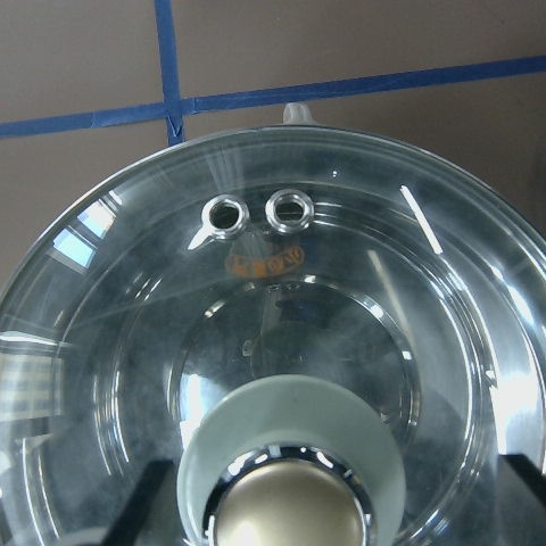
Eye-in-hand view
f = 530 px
how far is the hand from the beige-topped knob at 288,503 at the finger tips
(in inches)
1.4 in

